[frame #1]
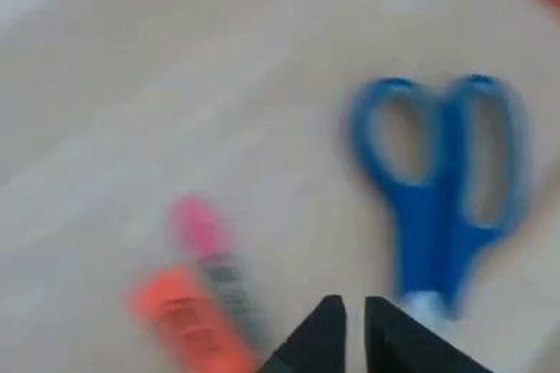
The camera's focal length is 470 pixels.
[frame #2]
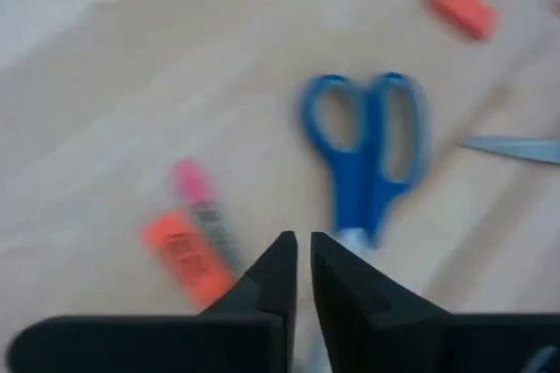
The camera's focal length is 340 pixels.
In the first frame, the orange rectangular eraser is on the left.
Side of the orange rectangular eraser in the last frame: left.
